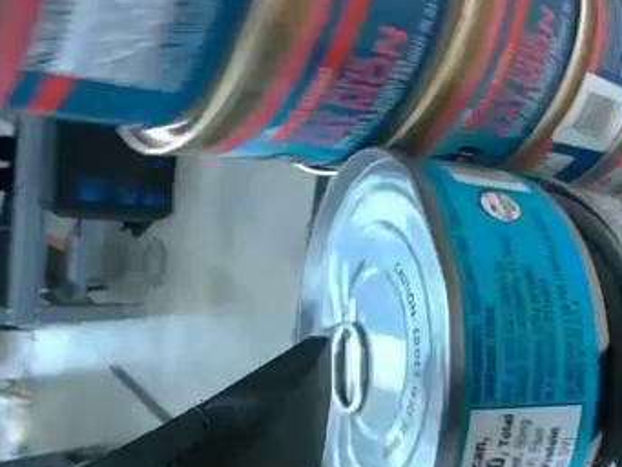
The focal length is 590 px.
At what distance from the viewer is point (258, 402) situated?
0.079 meters

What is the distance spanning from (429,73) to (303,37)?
0.030 metres

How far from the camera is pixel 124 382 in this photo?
3241 mm

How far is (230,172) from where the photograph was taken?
2390mm

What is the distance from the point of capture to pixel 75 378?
384.7 centimetres

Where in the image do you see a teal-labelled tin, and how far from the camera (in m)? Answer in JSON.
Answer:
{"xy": [462, 373], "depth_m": 0.092}

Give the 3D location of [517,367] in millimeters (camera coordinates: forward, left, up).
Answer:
(94, -34, -22)

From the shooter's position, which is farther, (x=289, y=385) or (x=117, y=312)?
(x=117, y=312)

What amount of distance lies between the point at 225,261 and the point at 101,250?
1.101 m

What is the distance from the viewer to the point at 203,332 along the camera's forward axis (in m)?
2.536

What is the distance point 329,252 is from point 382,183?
1.03 inches

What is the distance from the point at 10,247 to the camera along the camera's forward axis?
9.144 ft

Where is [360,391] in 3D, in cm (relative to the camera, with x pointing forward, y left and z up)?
(11.6, -1.0, -3.1)

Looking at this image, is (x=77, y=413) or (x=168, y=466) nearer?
(x=168, y=466)

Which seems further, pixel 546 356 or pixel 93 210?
pixel 93 210

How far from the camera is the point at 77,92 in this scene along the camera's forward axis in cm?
10.5

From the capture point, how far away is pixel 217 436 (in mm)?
70

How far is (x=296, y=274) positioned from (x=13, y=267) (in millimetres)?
1438
